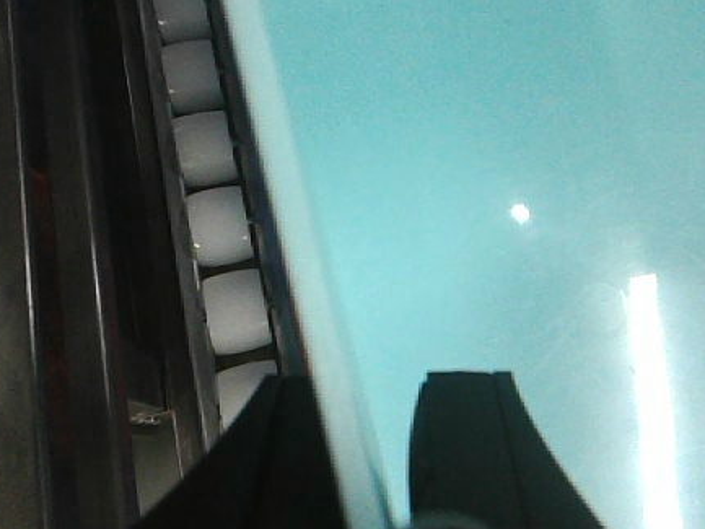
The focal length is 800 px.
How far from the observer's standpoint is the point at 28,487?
282 millimetres

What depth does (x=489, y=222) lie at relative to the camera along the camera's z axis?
0.21m

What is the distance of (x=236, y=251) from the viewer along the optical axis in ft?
1.03

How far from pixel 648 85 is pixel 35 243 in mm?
226

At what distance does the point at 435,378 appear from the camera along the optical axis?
0.11 meters

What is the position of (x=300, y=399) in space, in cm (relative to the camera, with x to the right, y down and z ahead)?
(-0.6, 1.7, 10.2)

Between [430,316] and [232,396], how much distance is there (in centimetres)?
11.8

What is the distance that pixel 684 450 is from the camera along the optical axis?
0.668 ft

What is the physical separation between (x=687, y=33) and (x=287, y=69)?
112 mm

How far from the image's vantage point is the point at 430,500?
0.274ft

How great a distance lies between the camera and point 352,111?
229mm

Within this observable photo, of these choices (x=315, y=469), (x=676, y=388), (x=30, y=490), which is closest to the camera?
(x=315, y=469)

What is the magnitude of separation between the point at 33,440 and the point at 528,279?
184 millimetres

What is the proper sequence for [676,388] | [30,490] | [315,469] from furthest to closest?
[30,490], [676,388], [315,469]

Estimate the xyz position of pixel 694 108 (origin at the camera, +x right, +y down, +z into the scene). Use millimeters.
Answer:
(90, -41, 208)

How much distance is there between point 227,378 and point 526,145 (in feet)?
0.51

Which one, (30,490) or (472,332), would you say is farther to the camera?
(30,490)

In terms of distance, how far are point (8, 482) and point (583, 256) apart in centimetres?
20.4

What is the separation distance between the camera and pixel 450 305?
0.703ft

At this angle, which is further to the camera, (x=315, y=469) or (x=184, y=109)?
(x=184, y=109)

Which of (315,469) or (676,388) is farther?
(676,388)

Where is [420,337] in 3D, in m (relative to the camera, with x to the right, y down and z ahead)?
(0.018, 0.020, 0.218)

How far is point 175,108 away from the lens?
1.093ft
